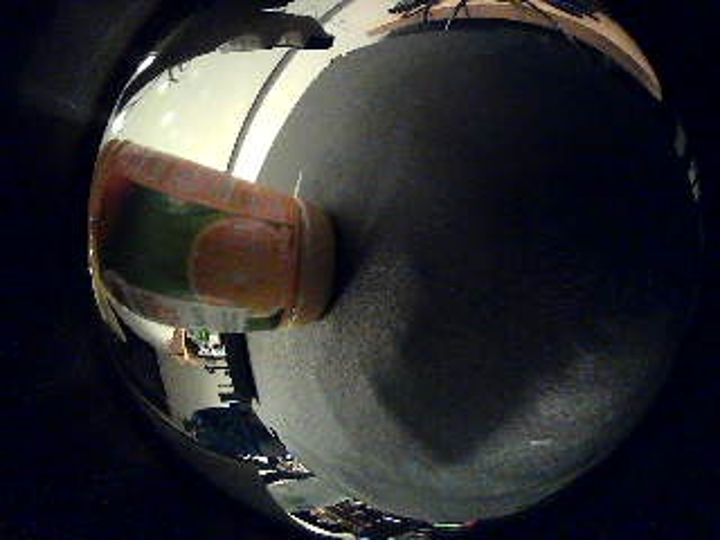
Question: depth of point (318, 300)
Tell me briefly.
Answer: Its depth is about 62mm.

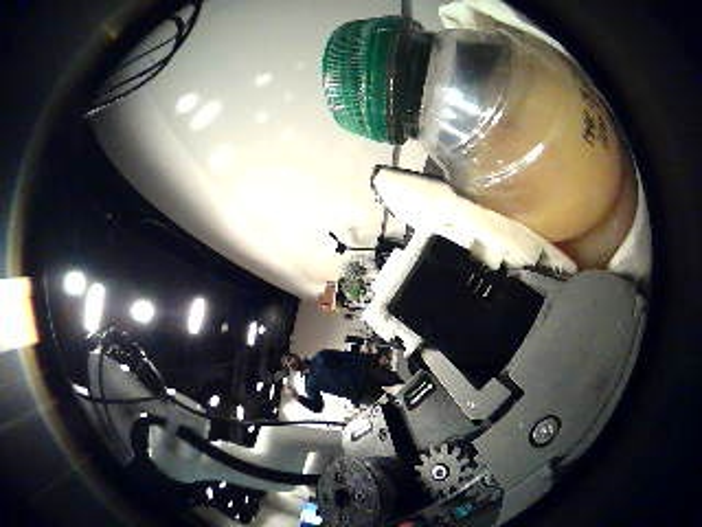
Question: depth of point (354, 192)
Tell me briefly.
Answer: Its depth is about 965mm.

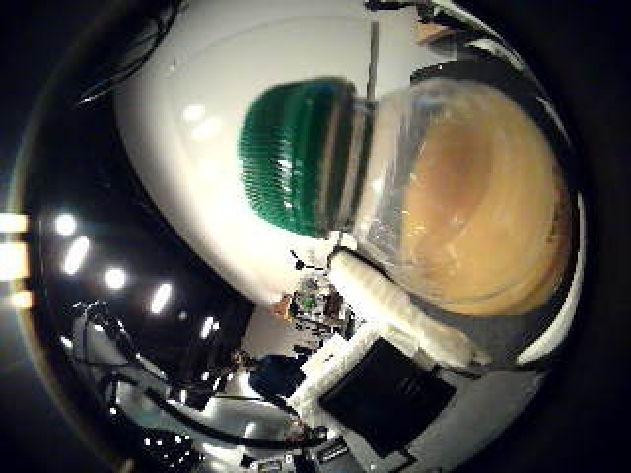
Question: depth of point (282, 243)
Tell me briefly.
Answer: Its depth is about 1449mm.

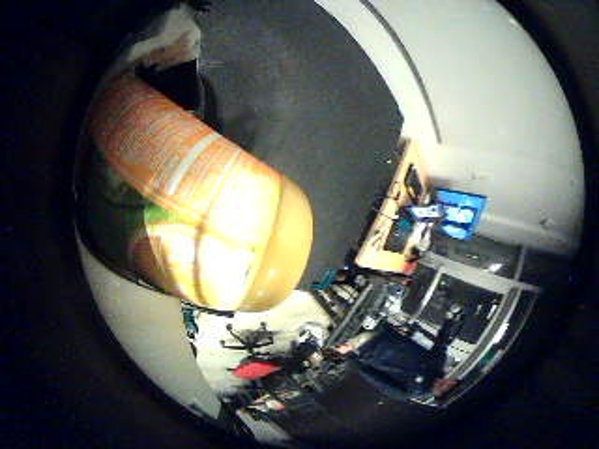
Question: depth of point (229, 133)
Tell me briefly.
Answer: Its depth is about 240mm.

